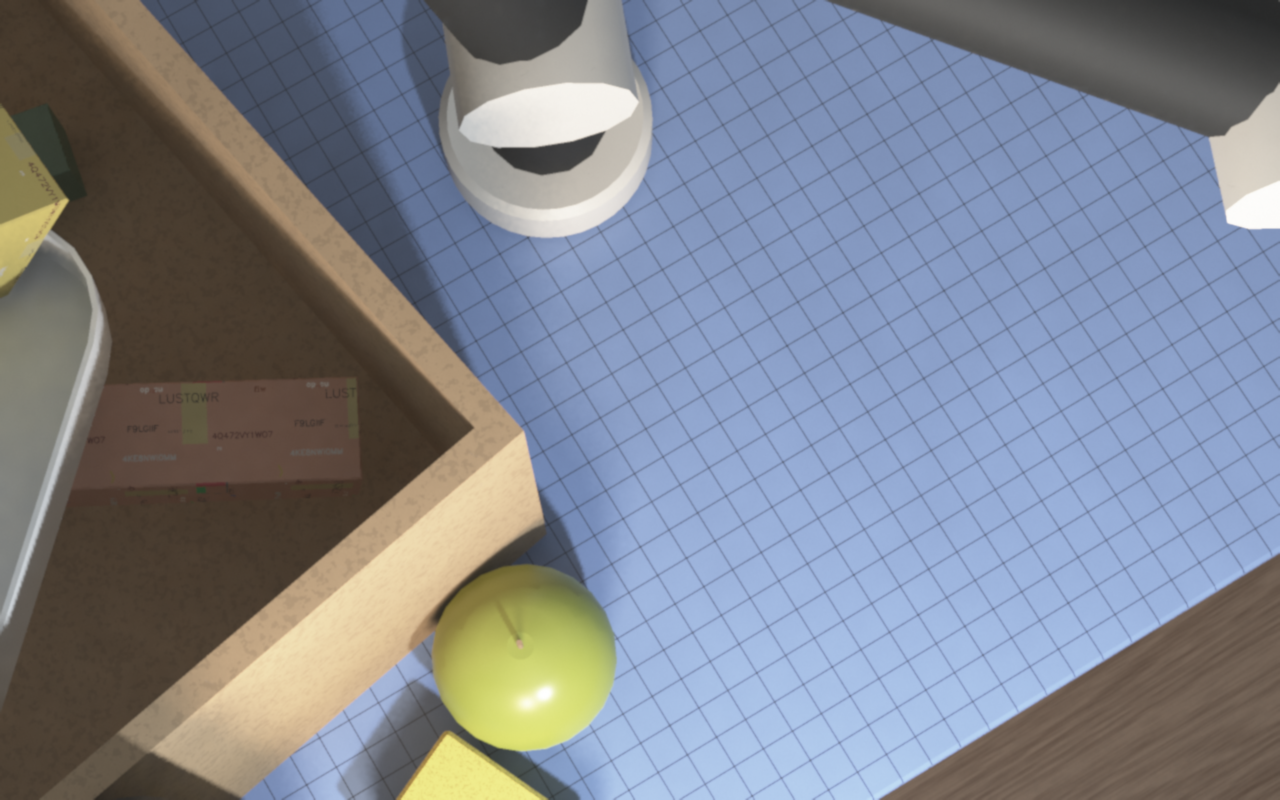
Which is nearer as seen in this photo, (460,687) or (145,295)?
(460,687)

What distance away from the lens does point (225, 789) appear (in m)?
1.144

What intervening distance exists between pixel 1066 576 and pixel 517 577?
251mm

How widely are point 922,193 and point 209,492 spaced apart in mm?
359

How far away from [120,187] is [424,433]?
0.189 metres

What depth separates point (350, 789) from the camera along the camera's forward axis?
1189 millimetres

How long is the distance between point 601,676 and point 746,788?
3.71 inches

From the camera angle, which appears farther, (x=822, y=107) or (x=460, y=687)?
(x=822, y=107)

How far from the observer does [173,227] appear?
1.244 metres

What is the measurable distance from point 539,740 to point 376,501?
0.471ft

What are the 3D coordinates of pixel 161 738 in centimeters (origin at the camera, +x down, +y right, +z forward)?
(12.3, -17.3, 97.5)

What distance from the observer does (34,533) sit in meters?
1.020

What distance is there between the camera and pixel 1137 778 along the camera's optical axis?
182.8cm

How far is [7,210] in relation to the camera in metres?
1.016

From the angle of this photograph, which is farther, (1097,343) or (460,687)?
(1097,343)

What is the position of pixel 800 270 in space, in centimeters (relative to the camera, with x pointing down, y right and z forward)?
(-6.0, 7.4, 124.1)

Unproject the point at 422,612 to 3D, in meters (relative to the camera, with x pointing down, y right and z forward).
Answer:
(0.090, -0.093, 1.147)

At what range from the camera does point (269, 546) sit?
121.1 centimetres

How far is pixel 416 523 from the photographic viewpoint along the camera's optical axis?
99.3 centimetres

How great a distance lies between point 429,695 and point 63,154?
0.963 feet

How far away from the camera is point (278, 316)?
48.60 inches
